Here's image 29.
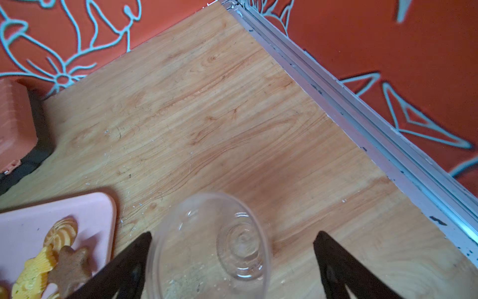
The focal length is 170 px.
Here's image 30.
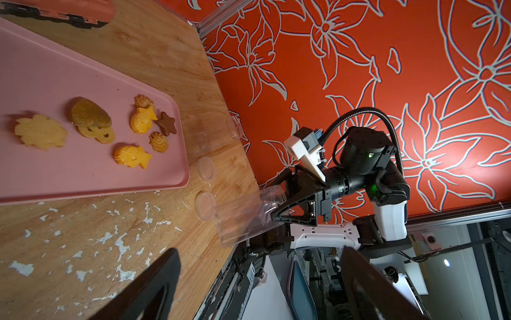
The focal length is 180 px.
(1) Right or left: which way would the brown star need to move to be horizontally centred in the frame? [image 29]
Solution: Right.
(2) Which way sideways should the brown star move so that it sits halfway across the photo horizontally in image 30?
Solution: Right.
